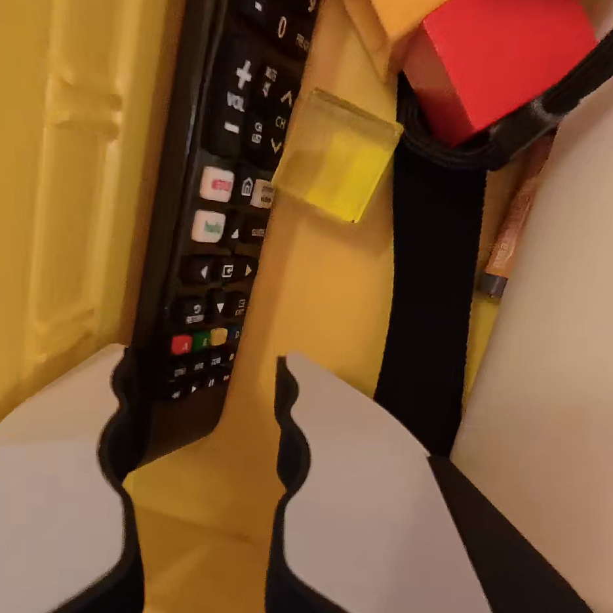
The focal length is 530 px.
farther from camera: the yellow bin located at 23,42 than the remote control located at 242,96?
no
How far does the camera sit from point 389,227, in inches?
Maybe 7 inches.
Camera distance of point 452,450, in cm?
15 centimeters or so.
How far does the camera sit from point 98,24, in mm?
101 millimeters from the camera.
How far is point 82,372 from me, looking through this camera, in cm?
It's roughly 11 centimeters from the lens.
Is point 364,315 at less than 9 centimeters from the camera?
no
